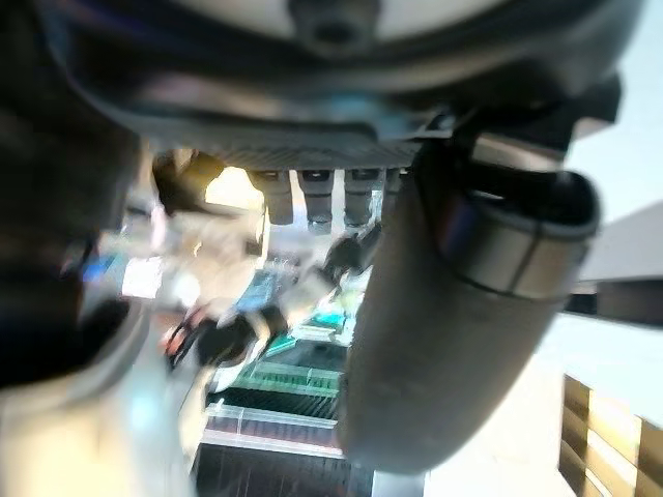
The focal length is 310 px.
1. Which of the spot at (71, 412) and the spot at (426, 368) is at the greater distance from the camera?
the spot at (71, 412)
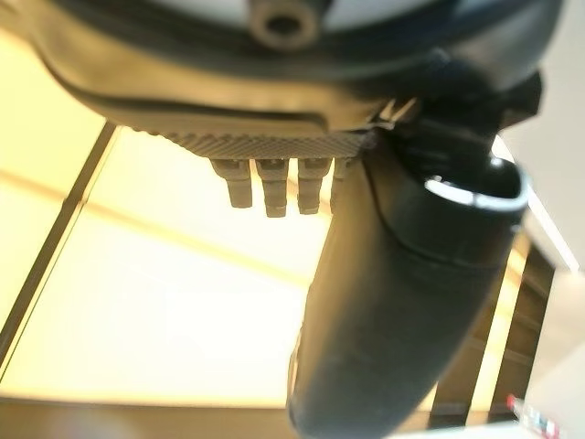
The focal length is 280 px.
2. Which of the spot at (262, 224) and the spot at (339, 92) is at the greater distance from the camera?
the spot at (262, 224)
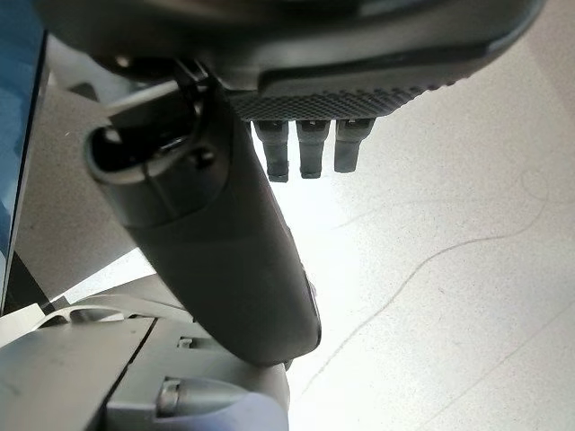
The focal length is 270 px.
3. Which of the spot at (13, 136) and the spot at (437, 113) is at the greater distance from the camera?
the spot at (437, 113)
